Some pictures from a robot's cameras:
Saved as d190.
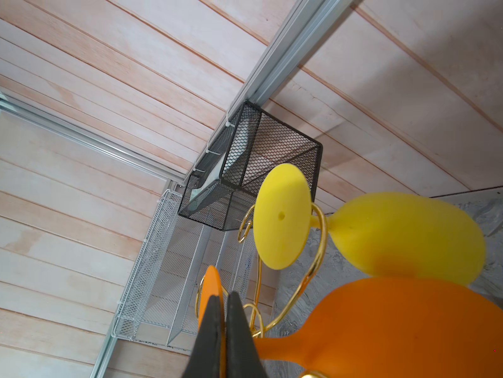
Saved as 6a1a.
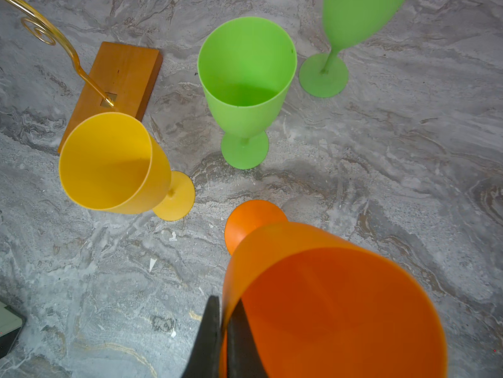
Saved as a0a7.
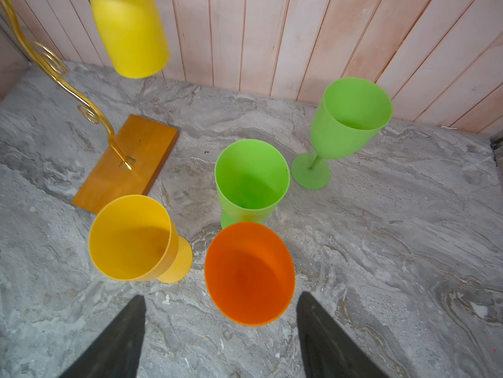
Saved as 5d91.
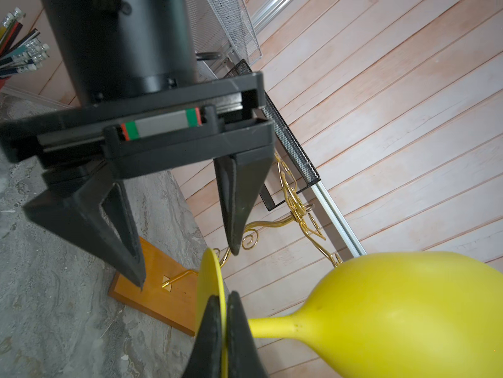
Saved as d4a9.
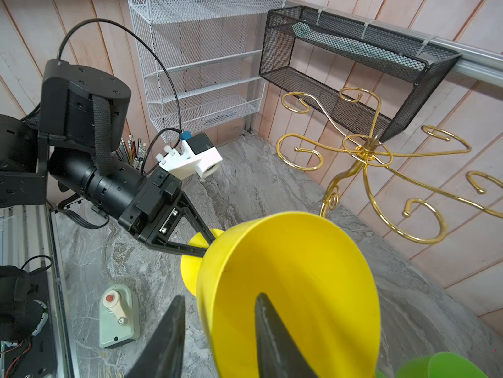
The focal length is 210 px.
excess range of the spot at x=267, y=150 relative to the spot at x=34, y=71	41.6 centimetres.
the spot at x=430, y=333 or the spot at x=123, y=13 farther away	The spot at x=430, y=333.
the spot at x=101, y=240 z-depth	47.1 centimetres.
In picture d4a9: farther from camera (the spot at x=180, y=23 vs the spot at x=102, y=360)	The spot at x=180, y=23.
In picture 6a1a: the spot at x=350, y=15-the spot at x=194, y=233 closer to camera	The spot at x=350, y=15.
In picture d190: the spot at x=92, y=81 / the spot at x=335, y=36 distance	42.8 centimetres.
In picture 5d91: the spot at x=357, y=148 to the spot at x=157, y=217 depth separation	8.4 centimetres.
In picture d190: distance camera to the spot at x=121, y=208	57.3 centimetres.
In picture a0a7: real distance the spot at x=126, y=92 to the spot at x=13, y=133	27.5 centimetres.
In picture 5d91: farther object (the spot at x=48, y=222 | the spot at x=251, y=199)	The spot at x=251, y=199.
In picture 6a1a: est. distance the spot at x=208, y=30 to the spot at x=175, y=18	7.4 centimetres.
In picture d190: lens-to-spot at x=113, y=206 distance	56.5 centimetres.
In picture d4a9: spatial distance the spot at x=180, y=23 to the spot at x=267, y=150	44.7 centimetres.
